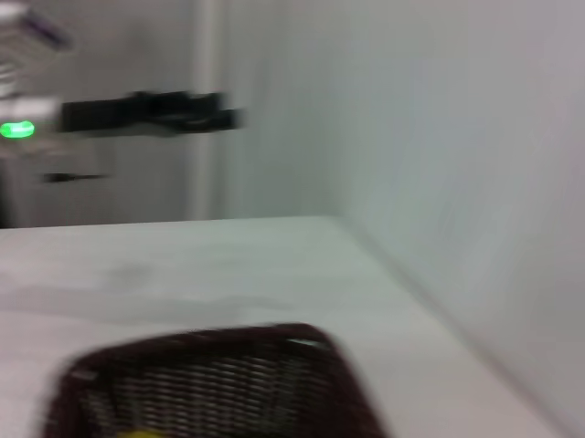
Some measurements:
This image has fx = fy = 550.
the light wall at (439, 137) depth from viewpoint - 27.2 inches
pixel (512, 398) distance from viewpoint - 22.0 inches
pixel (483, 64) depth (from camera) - 23.6 inches
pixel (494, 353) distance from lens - 23.8 inches
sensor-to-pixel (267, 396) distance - 18.0 inches
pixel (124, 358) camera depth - 16.3 inches
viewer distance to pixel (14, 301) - 26.9 inches
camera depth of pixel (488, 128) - 23.6 inches
